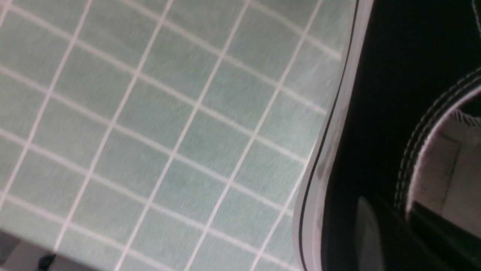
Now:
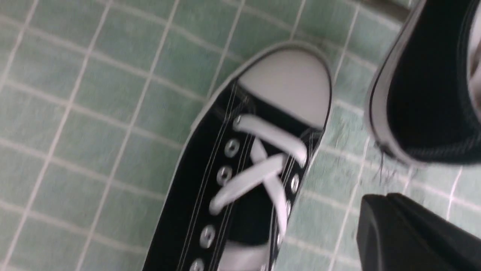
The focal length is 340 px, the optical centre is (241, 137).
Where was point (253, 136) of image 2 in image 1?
out of view
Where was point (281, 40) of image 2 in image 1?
out of view
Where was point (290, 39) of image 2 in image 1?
out of view
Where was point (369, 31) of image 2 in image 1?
out of view
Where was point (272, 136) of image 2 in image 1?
out of view
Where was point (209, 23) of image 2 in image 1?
out of view
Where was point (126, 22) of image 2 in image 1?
out of view
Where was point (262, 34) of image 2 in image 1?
out of view
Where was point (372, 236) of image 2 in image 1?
on the gripper
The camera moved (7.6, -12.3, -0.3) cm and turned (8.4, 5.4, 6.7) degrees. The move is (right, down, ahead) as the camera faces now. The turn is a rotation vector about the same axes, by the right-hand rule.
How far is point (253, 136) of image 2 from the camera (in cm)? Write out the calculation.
Same point in image 1: out of view, so can't triangulate
Depth by eye ≈ 21.9 cm
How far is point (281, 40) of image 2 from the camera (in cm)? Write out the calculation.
Same point in image 1: out of view, so can't triangulate
Depth by eye ≈ 28.2 cm
